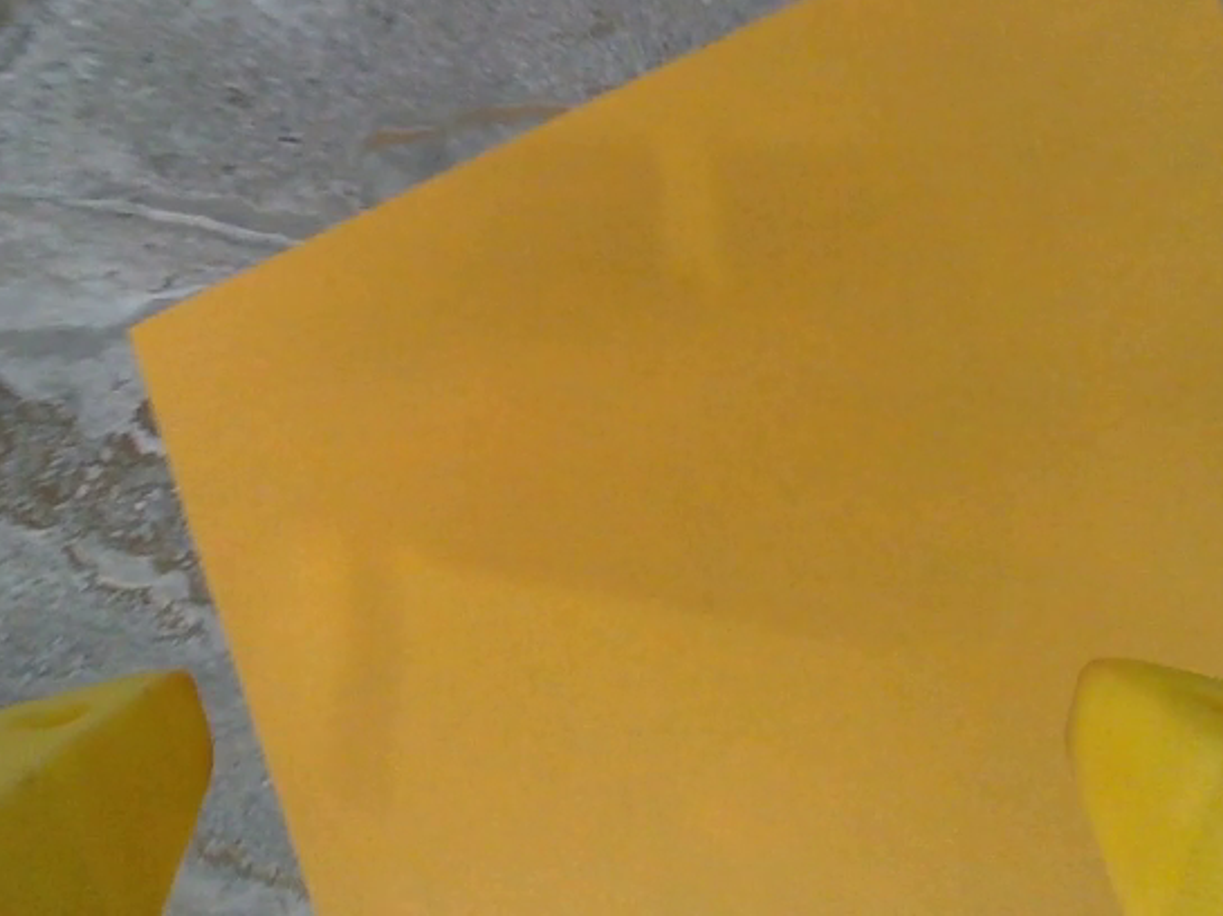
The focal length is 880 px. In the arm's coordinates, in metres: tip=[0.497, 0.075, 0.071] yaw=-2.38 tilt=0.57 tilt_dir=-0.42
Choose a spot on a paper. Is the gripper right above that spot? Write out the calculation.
Paper: pixel (681, 490)
Where the gripper would land: (716, 616)
Offset right in the image ≈ -0.005 m
Offset up in the image ≈ 0.020 m
Image right, in the arm's axes = (cos(yaw), sin(yaw)) = (cos(-2.38), sin(-2.38)) = (-0.724, -0.690)
Image up, in the arm's axes = (-sin(yaw), cos(yaw)) = (0.690, -0.724)
Move = offset right × image right + offset up × image up = -0.005 × (-0.724, -0.690) + 0.020 × (0.690, -0.724) = (0.017, -0.011) m
Goal = tip + move = (0.497, 0.075) + (0.017, -0.011) = (0.514, 0.064) m
Length of the move = √(0.017² + (-0.011)²) = 0.02025 m
Lined up (within 0.02 m)? 0.02025 ≥ 0.02, so no
